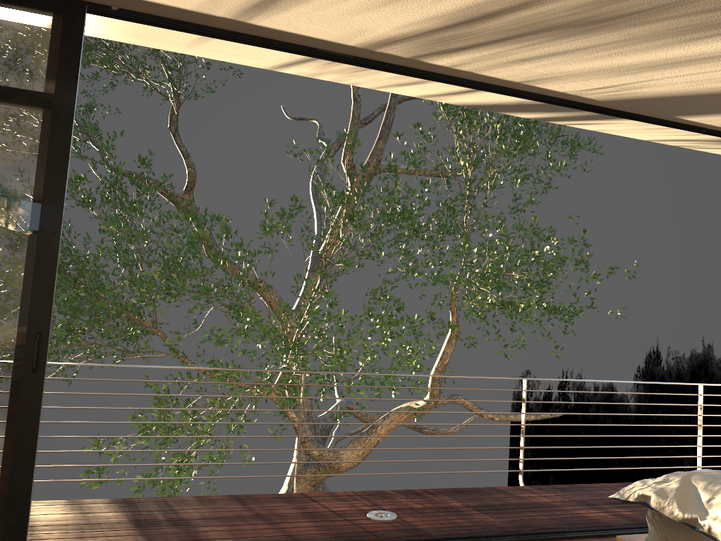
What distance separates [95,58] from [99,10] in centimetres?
732

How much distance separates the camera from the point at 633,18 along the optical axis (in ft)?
7.14

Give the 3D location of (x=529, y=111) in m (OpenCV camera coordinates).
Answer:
(1.13, -1.06, 4.09)

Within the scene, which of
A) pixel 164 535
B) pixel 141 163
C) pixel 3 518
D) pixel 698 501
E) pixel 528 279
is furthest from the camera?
pixel 141 163

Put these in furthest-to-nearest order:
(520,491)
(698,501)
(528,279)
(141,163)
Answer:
(141,163) → (528,279) → (520,491) → (698,501)

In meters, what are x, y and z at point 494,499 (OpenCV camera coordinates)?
(0.88, 1.51, 4.07)

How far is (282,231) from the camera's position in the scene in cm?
751

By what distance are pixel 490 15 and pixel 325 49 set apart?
107 centimetres

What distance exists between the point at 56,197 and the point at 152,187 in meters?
5.88

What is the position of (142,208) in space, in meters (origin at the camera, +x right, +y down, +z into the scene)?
(-2.88, -0.83, 8.49)

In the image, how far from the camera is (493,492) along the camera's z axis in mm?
4235

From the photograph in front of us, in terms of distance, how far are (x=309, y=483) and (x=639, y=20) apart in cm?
1073

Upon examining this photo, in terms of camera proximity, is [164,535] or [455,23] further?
[164,535]

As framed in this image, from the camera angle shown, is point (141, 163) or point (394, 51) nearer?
point (394, 51)

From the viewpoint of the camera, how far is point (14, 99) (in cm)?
280

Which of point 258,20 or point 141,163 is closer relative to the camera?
point 258,20

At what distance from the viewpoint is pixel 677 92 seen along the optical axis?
3063 millimetres

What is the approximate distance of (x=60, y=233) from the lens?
2825 millimetres

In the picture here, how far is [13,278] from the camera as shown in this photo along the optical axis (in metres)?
2.78

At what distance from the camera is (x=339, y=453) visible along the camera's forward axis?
36.2ft

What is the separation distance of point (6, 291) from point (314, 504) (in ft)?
6.83

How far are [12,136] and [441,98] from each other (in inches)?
96.4

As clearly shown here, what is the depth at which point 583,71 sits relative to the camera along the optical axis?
115 inches
